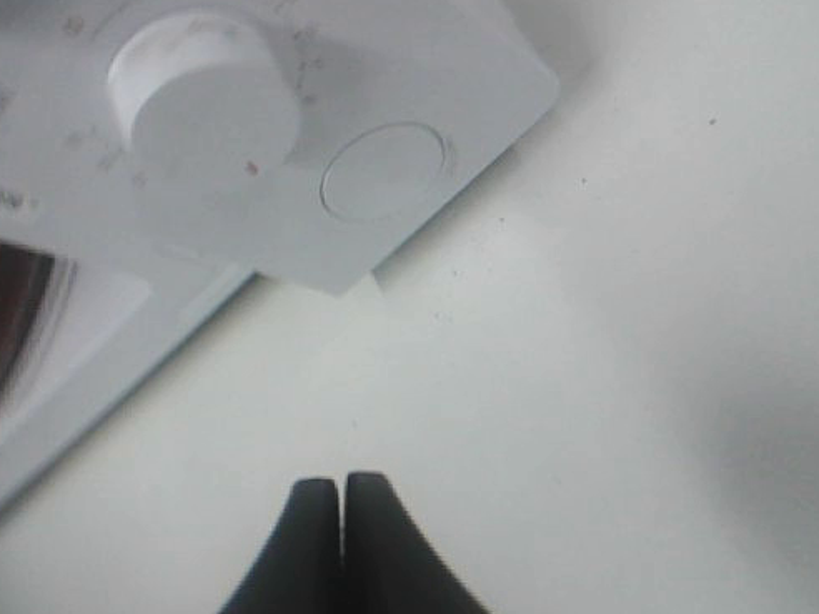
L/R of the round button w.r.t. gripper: Right
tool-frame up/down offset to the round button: 1.2 in up
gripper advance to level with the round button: 4.8 in
